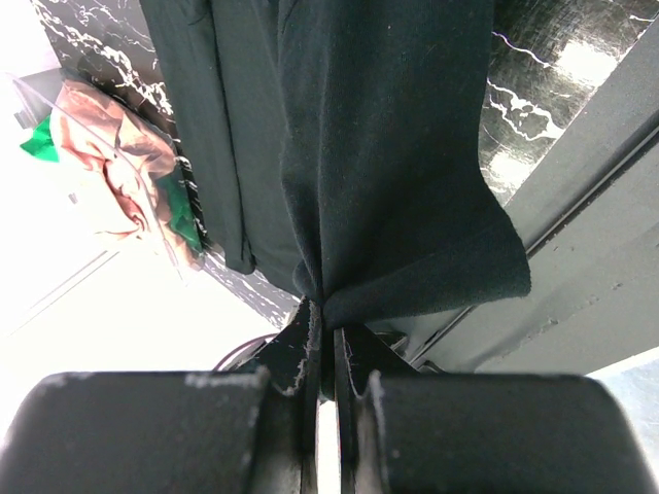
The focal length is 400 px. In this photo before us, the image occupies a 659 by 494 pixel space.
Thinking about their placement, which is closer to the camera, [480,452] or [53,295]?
[480,452]

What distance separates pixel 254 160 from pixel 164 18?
0.17 meters

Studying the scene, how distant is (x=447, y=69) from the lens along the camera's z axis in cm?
15.8

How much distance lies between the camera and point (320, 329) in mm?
119

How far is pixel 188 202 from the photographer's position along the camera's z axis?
27.87 inches

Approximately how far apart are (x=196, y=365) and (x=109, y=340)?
20.4 centimetres

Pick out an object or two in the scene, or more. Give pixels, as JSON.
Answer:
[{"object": "black t-shirt", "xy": [381, 155]}]

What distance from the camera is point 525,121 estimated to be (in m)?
0.27

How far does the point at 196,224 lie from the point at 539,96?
649 millimetres

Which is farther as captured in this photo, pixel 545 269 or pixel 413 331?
pixel 413 331

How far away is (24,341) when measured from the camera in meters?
0.87

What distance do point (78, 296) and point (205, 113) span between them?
70.2 cm

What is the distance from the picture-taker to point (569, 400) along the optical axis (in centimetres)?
3.3

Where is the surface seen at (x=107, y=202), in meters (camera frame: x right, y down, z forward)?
(-0.348, -0.076, 0.616)

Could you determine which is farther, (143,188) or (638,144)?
(143,188)

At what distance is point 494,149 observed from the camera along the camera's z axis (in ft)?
0.96

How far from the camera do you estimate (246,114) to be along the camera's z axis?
429 mm

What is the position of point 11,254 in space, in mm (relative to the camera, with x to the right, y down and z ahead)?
(-641, 7, 794)
